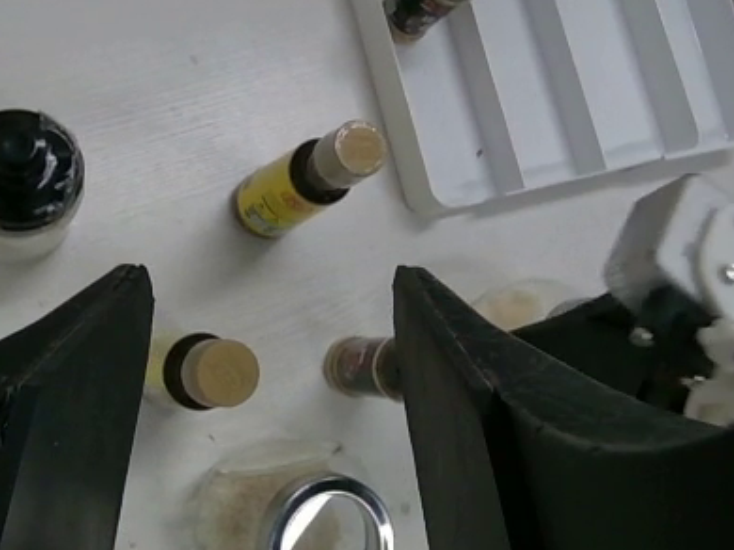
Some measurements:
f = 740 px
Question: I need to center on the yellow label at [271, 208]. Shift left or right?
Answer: left

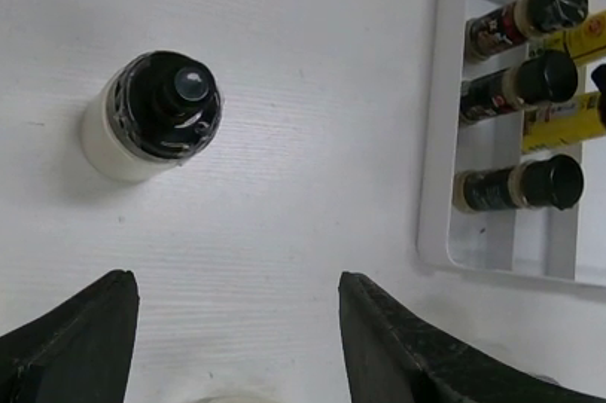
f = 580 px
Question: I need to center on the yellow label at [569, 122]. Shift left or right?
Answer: right

